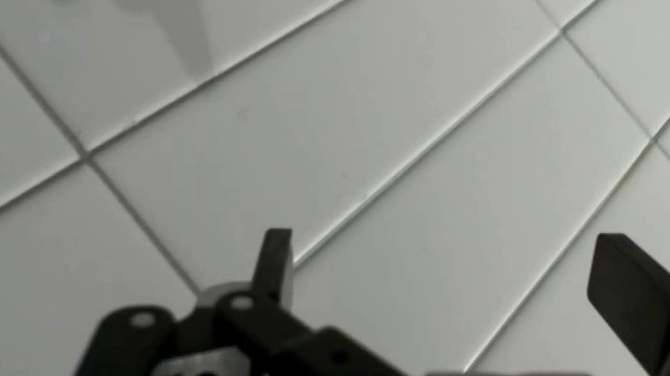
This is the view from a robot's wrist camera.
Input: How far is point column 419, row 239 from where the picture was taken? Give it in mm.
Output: It's 217 mm away.
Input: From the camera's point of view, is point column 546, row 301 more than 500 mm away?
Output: No
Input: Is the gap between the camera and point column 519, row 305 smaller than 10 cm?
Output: No
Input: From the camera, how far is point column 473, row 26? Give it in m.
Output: The camera is 0.260 m from point column 473, row 26.
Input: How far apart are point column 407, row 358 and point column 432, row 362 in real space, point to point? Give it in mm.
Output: Close to 10 mm.
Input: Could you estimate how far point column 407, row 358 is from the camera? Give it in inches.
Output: The depth is 7.9 in.
